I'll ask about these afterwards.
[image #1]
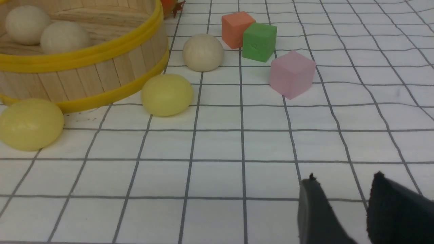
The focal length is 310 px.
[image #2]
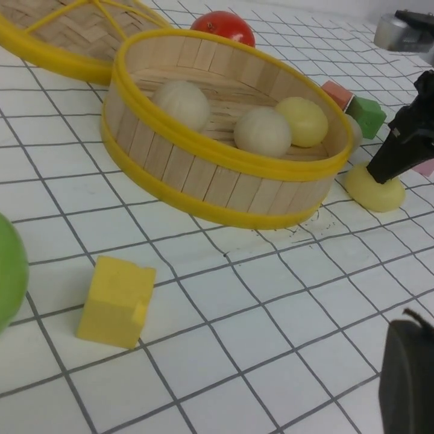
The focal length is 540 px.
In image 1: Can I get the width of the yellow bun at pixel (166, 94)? I'd say 0.054 m.
